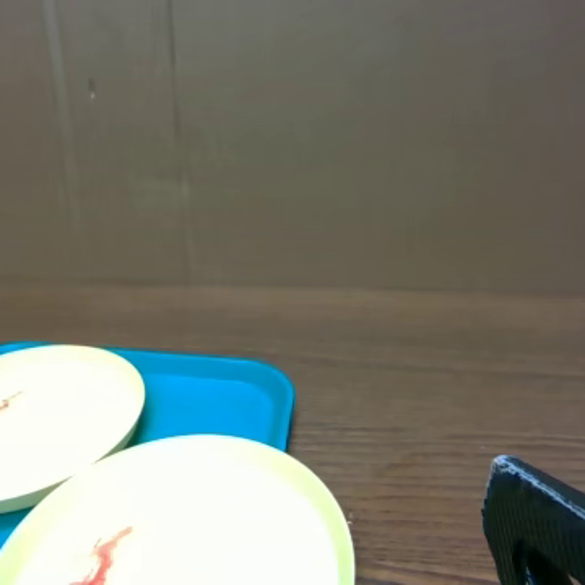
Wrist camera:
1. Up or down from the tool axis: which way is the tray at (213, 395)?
down
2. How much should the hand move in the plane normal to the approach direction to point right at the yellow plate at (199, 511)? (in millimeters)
19 left, 176 down
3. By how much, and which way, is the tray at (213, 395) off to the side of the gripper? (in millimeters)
15 left
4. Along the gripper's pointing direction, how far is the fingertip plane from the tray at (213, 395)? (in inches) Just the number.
11.1
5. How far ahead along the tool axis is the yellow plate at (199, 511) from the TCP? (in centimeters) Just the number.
15.6
